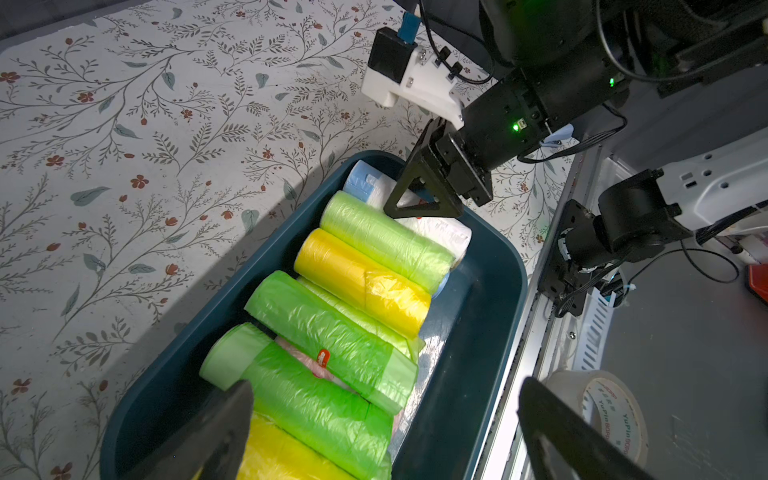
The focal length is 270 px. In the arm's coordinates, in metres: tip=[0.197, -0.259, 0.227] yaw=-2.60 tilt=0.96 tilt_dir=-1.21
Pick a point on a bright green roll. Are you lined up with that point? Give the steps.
Bright green roll: at (329, 398)
Where the gripper would land if it went straight down: (340, 387)
Gap right in the picture ~ -0.009 m
Gap up in the picture ~ -0.006 m
Picture right, in the arm's axes = (cos(yaw), sin(yaw)) = (cos(-2.60), sin(-2.60)) = (-0.857, -0.516)
Picture up, in the arm's axes = (-sin(yaw), cos(yaw)) = (0.516, -0.857)
Move = gap right * picture right + gap up * picture up = -0.009 * (-0.857, -0.516) + (-0.006) * (0.516, -0.857) = (0.005, 0.010) m
Target = tip + move = (0.197, -0.259) + (0.005, 0.010) = (0.202, -0.249) m
Length of the move = sqrt(0.005**2 + 0.010**2) = 0.011 m
Lined up (within 0.02 m)? 0.011 < 0.02, so yes
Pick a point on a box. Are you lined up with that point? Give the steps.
Box: at (477, 332)
Where the gripper would land if it went straight down: (340, 387)
Gap right in the picture ~ 0.163 m
Gap up in the picture ~ 0.054 m
Picture right, in the arm's axes = (cos(yaw), sin(yaw)) = (cos(-2.60), sin(-2.60)) = (-0.857, -0.516)
Picture up, in the arm's axes = (-sin(yaw), cos(yaw)) = (0.516, -0.857)
Move = gap right * picture right + gap up * picture up = 0.163 * (-0.857, -0.516) + 0.054 * (0.516, -0.857) = (-0.112, -0.130) m
Target = tip + move = (0.197, -0.259) + (-0.112, -0.130) = (0.085, -0.389) m
Length of the move = sqrt((-0.112)**2 + (-0.130)**2) = 0.172 m
Lined up (within 0.02 m)? 0.172 >= 0.02, so no
